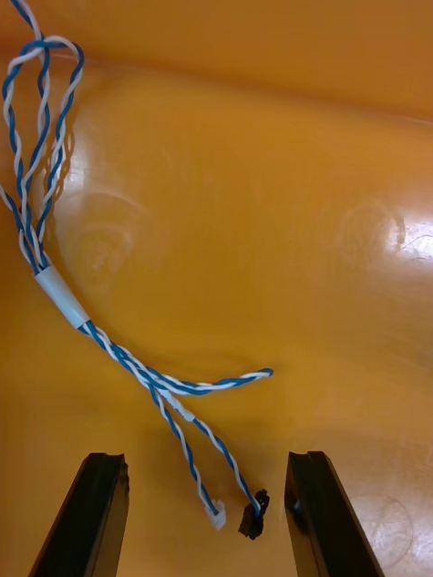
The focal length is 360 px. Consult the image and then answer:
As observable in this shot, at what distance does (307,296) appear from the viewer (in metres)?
0.11

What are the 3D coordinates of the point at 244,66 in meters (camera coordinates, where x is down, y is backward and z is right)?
(-0.061, -0.098, 0.008)

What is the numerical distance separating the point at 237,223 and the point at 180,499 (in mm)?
96

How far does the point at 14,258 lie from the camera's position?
10.9 cm

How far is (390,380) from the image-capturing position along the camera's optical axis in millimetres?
116

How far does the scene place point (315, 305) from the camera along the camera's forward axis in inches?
4.41

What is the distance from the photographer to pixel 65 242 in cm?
10.9

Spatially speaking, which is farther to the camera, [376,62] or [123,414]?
[123,414]

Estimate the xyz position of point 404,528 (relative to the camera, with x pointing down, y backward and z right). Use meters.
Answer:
(0.083, -0.125, 0.065)

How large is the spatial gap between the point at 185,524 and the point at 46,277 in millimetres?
98

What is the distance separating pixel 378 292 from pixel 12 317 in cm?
11.5

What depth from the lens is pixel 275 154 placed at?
105mm

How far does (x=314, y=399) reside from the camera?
0.12 meters

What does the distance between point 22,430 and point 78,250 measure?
0.07 m

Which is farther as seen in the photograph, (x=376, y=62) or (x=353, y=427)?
(x=353, y=427)

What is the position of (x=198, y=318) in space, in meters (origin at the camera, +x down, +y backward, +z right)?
(0.009, -0.113, -0.006)

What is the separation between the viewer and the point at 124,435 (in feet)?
0.39

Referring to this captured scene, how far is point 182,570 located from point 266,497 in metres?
0.04

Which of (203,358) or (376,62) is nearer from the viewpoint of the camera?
(376,62)

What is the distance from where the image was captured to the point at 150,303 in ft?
0.37
